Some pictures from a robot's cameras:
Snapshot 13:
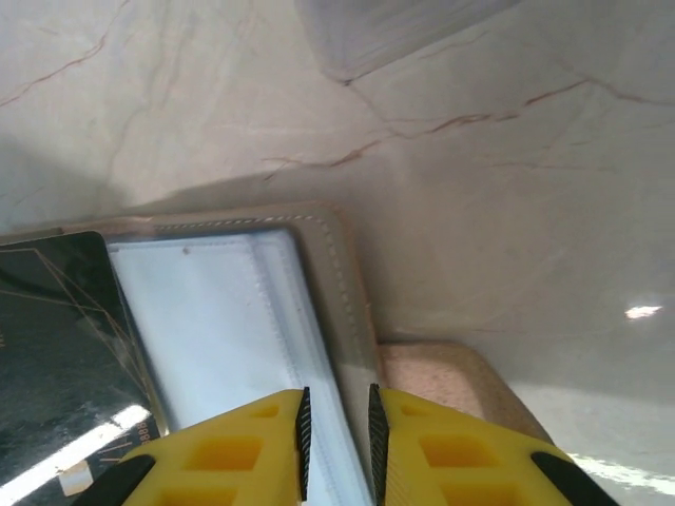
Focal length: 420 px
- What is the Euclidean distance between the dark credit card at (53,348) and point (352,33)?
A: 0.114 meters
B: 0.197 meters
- A
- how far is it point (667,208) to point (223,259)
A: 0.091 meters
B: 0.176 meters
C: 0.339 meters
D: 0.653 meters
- A
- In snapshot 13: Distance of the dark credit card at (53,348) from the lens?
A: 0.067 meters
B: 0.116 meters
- B
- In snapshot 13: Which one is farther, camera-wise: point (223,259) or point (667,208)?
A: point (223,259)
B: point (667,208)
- A
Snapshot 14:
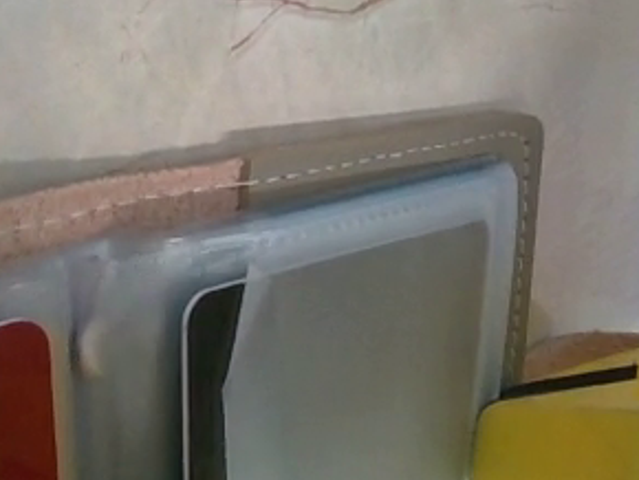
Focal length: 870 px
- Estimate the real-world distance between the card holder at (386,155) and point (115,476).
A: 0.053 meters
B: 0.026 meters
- A
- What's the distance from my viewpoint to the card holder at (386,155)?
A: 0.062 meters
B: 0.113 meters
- B
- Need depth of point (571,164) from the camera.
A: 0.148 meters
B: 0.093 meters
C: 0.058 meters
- A
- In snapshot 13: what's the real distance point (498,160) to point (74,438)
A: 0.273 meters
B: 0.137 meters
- B
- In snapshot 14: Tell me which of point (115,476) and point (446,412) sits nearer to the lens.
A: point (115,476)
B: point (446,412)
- A
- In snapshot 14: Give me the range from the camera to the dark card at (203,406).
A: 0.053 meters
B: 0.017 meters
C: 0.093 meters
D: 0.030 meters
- C
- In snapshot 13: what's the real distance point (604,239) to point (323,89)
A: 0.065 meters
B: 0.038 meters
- A
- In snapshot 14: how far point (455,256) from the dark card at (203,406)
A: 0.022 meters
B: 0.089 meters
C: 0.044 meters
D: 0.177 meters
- C
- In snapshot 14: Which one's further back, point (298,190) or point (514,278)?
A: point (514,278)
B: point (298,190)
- A
